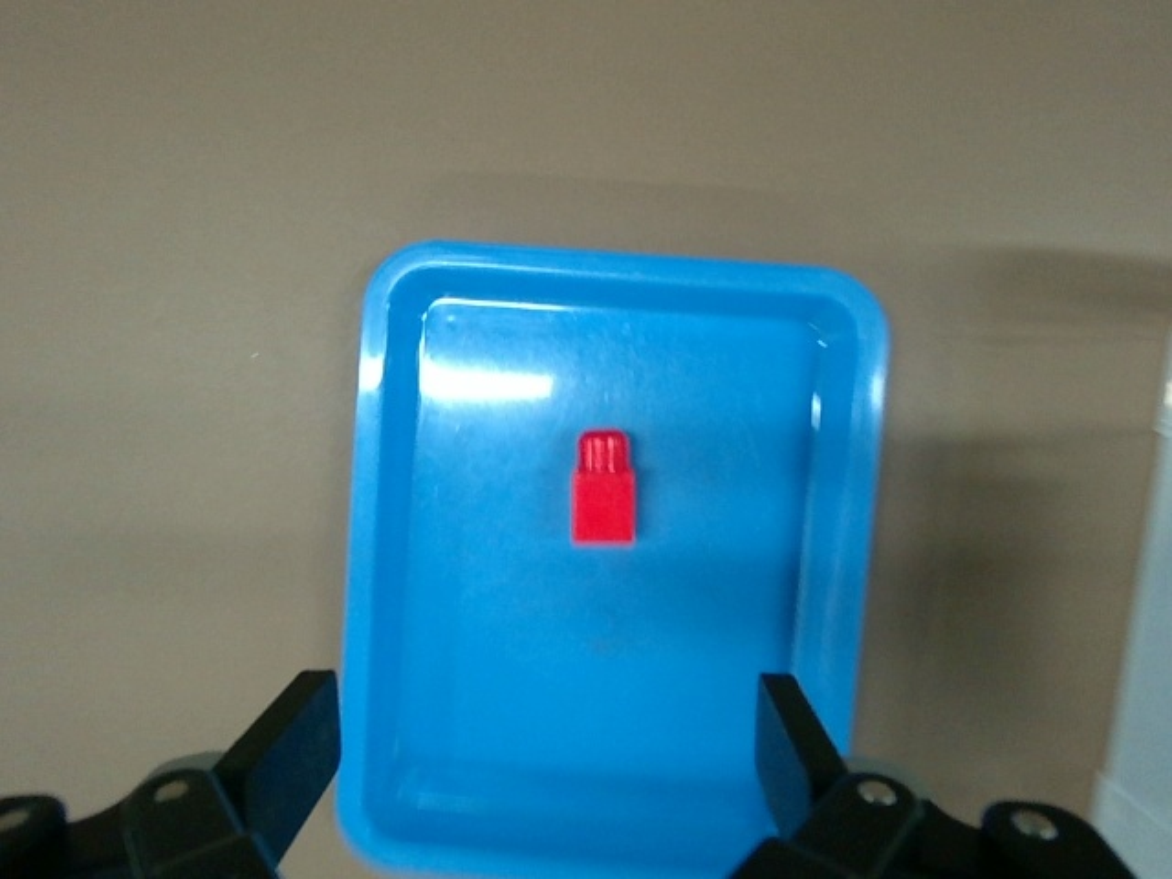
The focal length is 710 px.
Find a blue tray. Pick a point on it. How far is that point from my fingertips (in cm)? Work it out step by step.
Where the fingertips would meet: pixel (547, 715), depth ≈ 16.4 cm
Blue tray: pixel (552, 691), depth ≈ 39.6 cm
Forward = object depth - fingertip depth = 39.6 - 16.4 = 23.2 cm
Right of the fingertips ≈ -1.2 cm
Down from the fingertips ≈ 7.4 cm
Straight-line distance = sqrt(forward^2 + right^2 + down^2) = sqrt(23.2^2 + (-1.2)^2 + 7.4^2) = 24.4 cm
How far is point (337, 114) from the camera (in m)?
0.383
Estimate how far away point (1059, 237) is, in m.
0.375
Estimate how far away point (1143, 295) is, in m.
0.376
